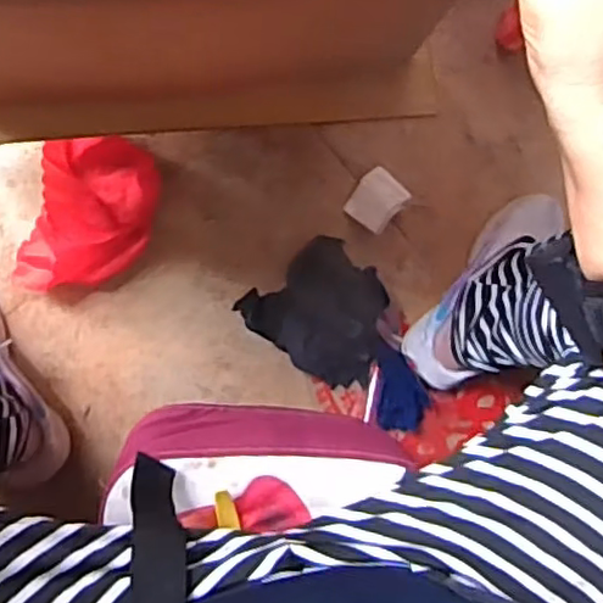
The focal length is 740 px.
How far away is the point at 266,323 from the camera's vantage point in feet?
2.673

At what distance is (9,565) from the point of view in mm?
398

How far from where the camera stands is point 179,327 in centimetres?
81.5

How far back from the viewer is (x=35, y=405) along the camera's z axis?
2.385 ft

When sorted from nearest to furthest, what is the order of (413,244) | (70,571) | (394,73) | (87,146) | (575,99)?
(575,99), (70,571), (394,73), (87,146), (413,244)

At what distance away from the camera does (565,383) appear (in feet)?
1.498

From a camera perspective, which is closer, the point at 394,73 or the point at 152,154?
the point at 394,73

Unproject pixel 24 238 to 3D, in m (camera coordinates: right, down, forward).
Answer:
(-0.298, -0.069, 0.785)

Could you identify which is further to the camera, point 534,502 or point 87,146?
point 87,146

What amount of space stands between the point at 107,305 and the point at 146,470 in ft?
1.062

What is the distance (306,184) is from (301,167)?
0.020m

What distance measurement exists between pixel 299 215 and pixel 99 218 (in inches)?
8.74

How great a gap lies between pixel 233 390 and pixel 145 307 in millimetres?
134

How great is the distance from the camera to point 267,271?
33.08 inches

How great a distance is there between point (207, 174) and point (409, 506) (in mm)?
478

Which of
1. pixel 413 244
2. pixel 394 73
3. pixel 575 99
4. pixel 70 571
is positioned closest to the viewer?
pixel 575 99

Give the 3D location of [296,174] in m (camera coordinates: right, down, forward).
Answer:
(-0.006, -0.145, 0.836)

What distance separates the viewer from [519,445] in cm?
45.3

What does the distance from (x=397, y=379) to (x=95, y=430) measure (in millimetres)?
336

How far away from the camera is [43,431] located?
0.751 metres

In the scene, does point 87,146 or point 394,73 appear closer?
point 394,73

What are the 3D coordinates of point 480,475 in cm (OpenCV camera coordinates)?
(10.5, 10.2, 45.0)

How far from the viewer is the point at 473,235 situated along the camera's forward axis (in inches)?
34.30
